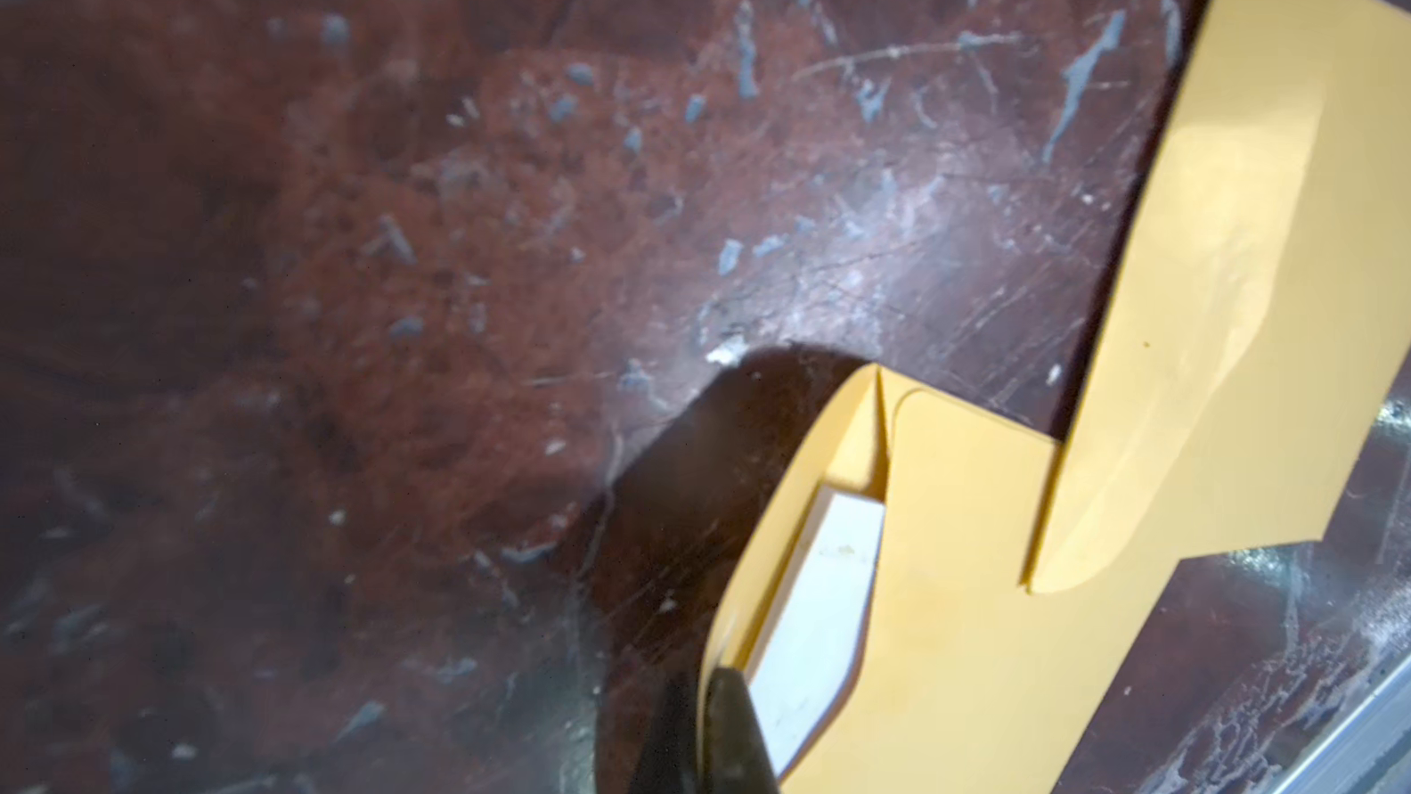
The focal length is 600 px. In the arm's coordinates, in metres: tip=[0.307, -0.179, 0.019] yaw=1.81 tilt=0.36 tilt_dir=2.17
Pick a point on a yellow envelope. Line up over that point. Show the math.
Yellow envelope: pixel (1328, 154)
Where the gripper would land: (688, 659)
Gap right in the image: about 0.128 m
Gap up in the image: about 0.075 m
Image right, in the arm's axes = (cos(yaw), sin(yaw)) = (cos(1.81), sin(1.81)) = (-0.237, 0.972)
Image up, in the arm's axes = (-sin(yaw), cos(yaw)) = (-0.972, -0.237)
Move = gap right * image right + gap up * image up = 0.128 * (-0.237, 0.972) + 0.075 * (-0.972, -0.237) = (-0.103, 0.107) m
Goal = tip + move = (0.307, -0.179) + (-0.103, 0.107) = (0.204, -0.072) m
Distance to move = sqrt((-0.103)^2 + 0.107^2) = 0.149 m
Lined up before moving (within 0.02 m)? 0.149 >= 0.02, so no
